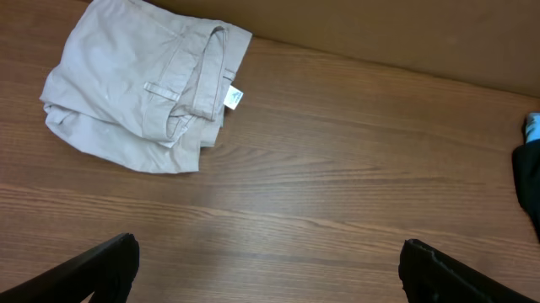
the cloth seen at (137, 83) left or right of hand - left
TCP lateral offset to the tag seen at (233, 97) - left by 69 millimetres
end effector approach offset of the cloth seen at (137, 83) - 355 millimetres
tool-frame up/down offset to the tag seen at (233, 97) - down by 56 millimetres
